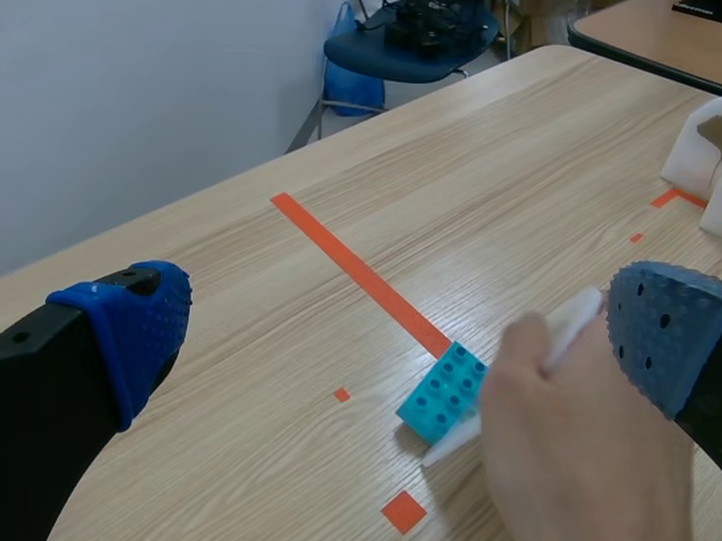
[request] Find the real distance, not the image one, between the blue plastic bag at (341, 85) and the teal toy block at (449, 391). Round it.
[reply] Around 73 inches
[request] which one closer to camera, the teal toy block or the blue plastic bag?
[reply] The teal toy block
